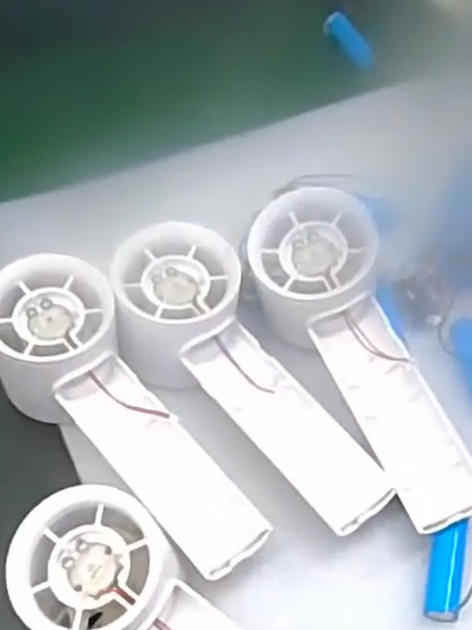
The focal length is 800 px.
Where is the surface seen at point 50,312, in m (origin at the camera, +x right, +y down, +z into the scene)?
(-0.082, -0.001, 0.355)

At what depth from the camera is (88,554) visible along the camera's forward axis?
0.289 m

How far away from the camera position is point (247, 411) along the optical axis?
350mm

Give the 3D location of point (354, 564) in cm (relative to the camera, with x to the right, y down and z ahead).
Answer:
(5.1, 10.7, 33.6)

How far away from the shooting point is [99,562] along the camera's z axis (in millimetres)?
286

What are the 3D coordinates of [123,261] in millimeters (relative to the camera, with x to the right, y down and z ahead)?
(-51, -23, 366)

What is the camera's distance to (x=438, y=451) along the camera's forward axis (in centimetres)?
34.1

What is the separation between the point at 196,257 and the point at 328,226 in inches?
2.44

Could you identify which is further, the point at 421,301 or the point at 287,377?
the point at 421,301

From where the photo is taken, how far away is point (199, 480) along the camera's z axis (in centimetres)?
32.6

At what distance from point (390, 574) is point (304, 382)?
91 millimetres

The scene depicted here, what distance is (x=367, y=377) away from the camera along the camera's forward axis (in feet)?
1.190

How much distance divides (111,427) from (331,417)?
0.096 meters

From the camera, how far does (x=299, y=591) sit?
32.9 cm

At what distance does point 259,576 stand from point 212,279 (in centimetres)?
13.3

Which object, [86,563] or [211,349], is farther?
[211,349]

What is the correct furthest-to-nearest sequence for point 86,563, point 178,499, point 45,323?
point 45,323 > point 178,499 > point 86,563

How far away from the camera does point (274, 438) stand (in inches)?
13.49

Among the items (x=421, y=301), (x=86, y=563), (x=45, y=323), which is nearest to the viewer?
(x=86, y=563)

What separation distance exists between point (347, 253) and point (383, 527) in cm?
12.3

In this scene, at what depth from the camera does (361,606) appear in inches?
12.84

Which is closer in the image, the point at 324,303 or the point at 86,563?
the point at 86,563

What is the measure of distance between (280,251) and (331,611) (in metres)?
0.161
